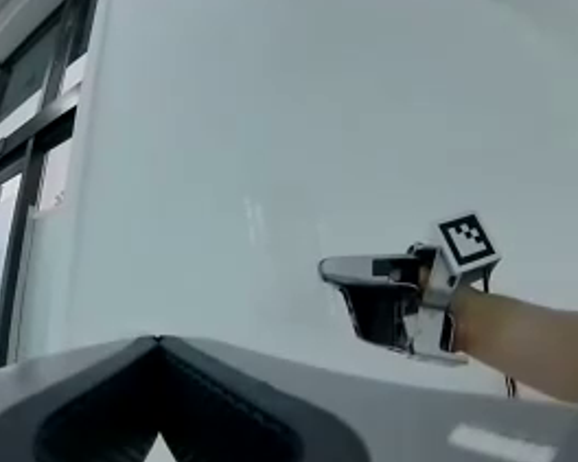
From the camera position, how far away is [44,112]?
1663 mm

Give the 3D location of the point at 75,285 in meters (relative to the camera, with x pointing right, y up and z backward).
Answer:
(-0.658, -0.200, -0.905)

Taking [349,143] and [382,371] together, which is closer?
[382,371]

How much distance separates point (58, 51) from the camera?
1.95 meters

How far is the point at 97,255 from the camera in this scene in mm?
907

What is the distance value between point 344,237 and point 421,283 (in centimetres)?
32.9

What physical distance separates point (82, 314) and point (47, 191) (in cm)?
123.6

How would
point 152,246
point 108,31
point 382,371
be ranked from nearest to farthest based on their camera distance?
point 382,371 → point 152,246 → point 108,31

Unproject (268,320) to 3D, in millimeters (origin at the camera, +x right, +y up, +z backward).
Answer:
(-37, -184, -695)

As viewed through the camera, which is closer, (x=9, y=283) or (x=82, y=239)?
(x=82, y=239)

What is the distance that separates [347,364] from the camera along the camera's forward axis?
628 millimetres

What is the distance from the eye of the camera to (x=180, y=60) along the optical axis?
985mm

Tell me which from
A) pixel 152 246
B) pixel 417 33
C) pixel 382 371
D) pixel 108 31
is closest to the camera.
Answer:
pixel 382 371

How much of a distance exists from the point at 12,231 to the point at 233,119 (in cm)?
164.3

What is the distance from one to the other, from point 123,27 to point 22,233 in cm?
136.4

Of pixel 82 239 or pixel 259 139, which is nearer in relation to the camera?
pixel 259 139

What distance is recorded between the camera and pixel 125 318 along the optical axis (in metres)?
0.81

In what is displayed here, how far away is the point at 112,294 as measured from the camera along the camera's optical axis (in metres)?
0.85

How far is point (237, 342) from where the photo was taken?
70.4cm

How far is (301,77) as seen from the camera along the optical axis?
31.56 inches

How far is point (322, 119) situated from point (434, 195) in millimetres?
292

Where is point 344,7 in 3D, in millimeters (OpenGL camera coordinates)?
(186, 576, -800)

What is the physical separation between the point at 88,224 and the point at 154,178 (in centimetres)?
30.5
